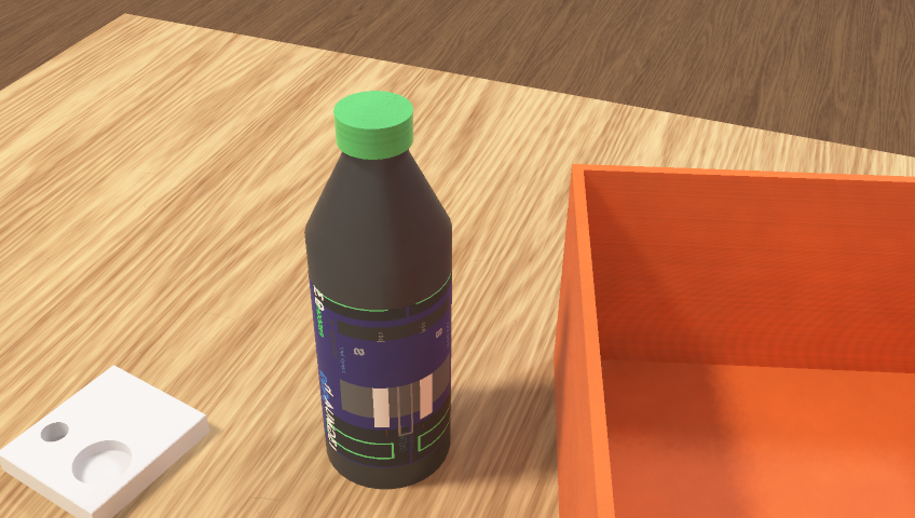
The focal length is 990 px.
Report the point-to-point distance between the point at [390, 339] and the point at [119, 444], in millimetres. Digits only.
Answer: 156
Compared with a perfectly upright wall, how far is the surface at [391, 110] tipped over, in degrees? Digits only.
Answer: 90
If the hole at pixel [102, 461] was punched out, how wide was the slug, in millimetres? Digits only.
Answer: 27
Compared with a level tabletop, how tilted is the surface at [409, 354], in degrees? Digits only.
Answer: 90
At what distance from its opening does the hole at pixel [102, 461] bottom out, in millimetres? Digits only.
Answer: 7
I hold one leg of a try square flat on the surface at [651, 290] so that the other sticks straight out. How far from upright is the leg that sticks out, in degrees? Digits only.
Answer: 90
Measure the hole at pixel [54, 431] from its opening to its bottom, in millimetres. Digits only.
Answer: 10
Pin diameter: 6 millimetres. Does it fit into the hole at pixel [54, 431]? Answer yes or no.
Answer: Yes.
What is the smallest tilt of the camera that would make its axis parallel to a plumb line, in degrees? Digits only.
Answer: 53
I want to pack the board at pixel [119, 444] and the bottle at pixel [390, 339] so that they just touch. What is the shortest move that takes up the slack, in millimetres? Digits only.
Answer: 58
